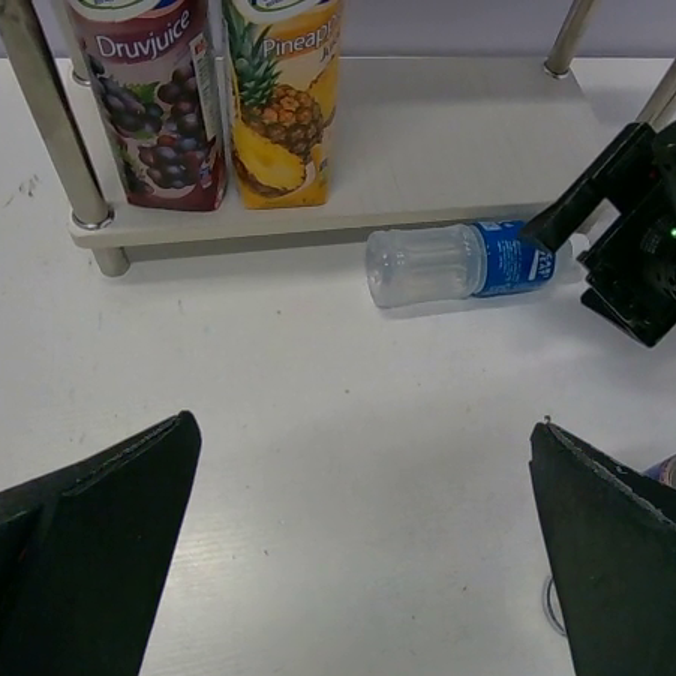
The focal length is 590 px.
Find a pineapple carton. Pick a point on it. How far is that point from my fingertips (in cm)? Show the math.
Where the fingertips would meet: pixel (362, 433), depth ≈ 14.9 cm
Pineapple carton: pixel (284, 41), depth ≈ 34.4 cm
Forward = object depth − fingertip depth = 34.4 − 14.9 = 19.5 cm
Right of the fingertips ≈ -5.4 cm
Down from the fingertips ≈ -20.8 cm
Total distance = √(forward² + right² + down²) = √(19.5² + (-5.4)² + (-20.8)²) = 29.0 cm
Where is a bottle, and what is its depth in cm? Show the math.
Position in the image: (480, 258)
Edge pixels: (465, 226), (473, 296)
Size in pixels = √((473 − 465)² + (296 − 226)²) = 70 px
Real size ≈ 6.2 cm
Distance from the camera = focal length × real size / size in pixels = 590 × 6.2 / 70 = 52.3 cm
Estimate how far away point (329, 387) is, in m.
0.49
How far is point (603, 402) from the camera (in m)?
0.52
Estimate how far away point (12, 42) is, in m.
0.31
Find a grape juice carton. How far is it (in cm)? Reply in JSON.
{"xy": [150, 53], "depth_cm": 33.0}
